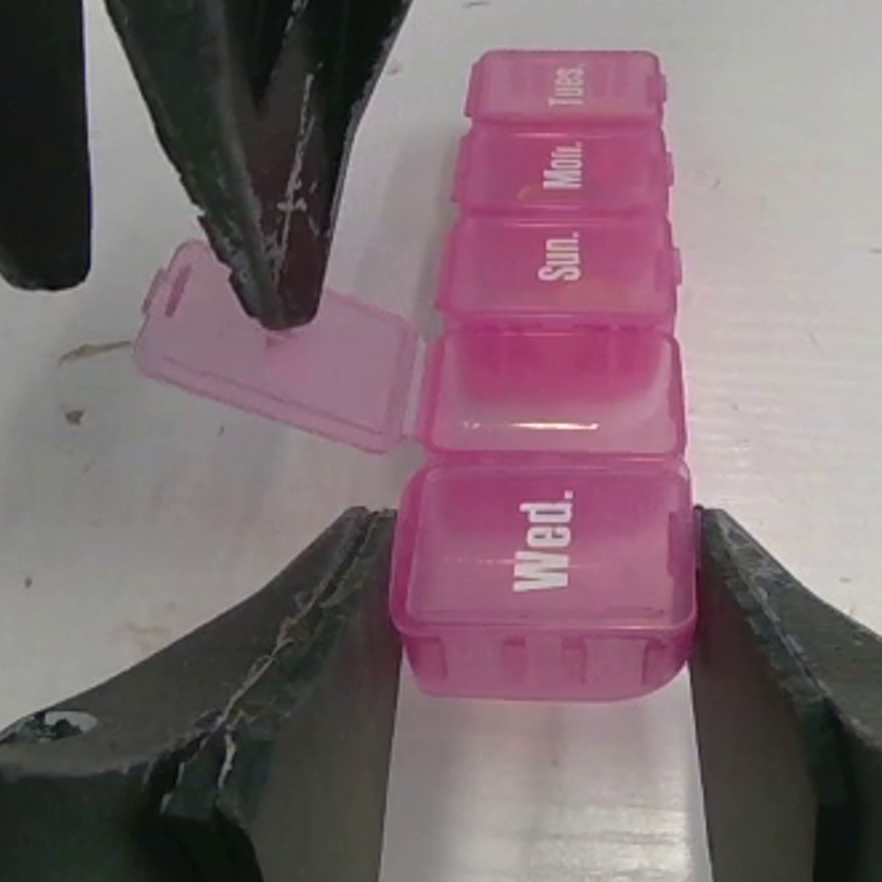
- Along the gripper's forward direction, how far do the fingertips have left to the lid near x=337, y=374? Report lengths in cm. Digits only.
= 2.0
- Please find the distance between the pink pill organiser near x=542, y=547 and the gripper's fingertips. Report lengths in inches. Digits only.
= 0.6
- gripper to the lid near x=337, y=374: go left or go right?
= left
